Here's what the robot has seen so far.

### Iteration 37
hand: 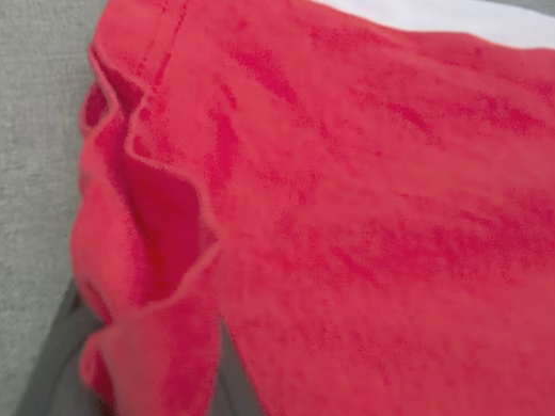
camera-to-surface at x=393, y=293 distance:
0.116 m

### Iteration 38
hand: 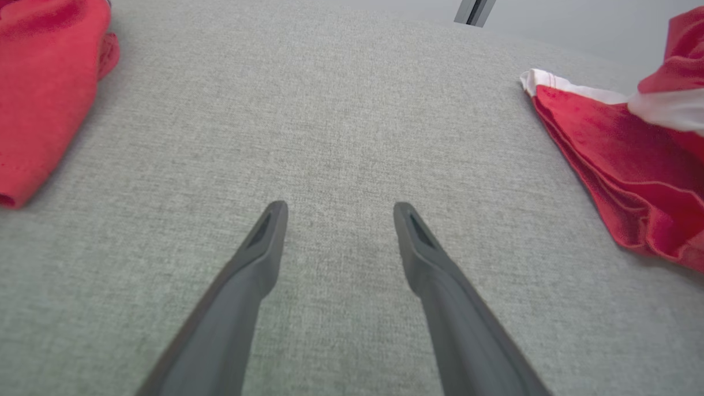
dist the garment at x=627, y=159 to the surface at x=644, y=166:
0.010 m
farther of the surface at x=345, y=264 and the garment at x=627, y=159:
The garment at x=627, y=159
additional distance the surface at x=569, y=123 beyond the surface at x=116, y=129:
0.039 m
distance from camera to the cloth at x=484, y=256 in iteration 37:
0.127 m
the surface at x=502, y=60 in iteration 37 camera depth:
0.162 m

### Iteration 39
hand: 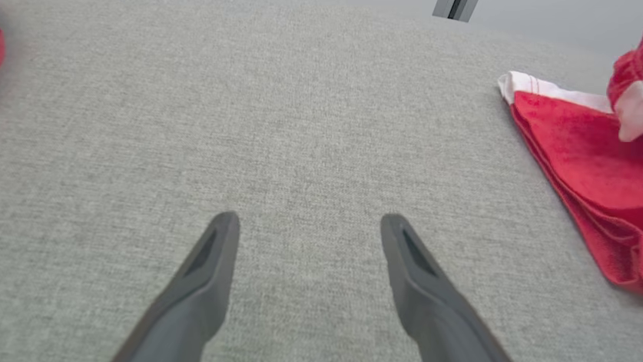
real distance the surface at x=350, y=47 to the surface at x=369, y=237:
0.158 m
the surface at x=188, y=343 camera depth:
0.073 m

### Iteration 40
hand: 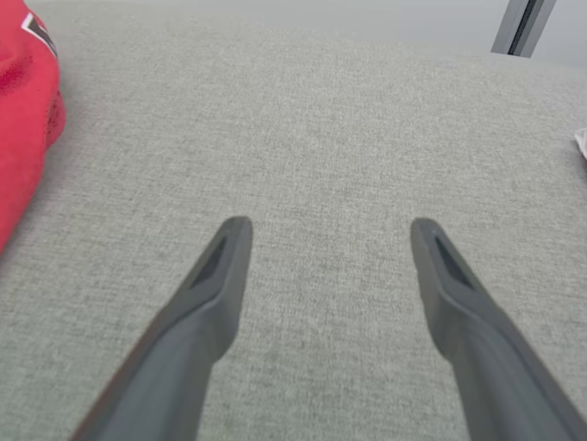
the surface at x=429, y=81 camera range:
0.284 m
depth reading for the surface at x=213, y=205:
0.196 m
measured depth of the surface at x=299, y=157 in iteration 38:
0.147 m
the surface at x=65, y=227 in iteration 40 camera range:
0.187 m
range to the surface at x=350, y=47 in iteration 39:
0.261 m
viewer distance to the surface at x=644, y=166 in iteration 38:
0.163 m
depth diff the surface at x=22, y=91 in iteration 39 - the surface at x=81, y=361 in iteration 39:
0.077 m
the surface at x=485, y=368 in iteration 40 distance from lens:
0.067 m
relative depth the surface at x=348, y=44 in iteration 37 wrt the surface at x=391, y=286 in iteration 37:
0.031 m
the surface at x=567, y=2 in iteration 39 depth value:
0.650 m
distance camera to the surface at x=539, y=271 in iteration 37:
0.130 m
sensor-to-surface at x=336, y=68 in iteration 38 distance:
0.200 m
